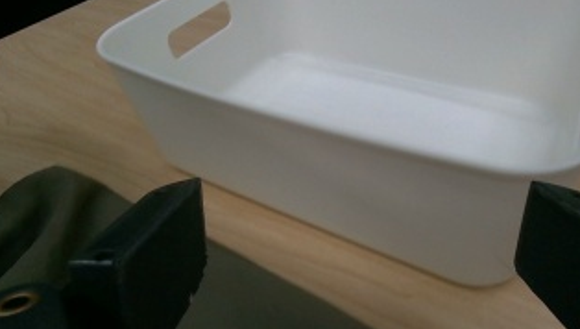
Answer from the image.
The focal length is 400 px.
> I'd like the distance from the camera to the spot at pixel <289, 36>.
About 390 mm
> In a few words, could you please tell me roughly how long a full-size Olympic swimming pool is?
50 metres long
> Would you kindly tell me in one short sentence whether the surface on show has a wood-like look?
Yes, the surface has a light wood-like look.
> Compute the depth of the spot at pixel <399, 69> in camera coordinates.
About 347 mm
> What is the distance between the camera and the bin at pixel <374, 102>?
About 331 mm
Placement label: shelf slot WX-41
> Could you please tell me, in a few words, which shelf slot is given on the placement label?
Shelf slot WX-41
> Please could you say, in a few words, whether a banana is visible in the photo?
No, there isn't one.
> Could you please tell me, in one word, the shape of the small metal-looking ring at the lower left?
Round
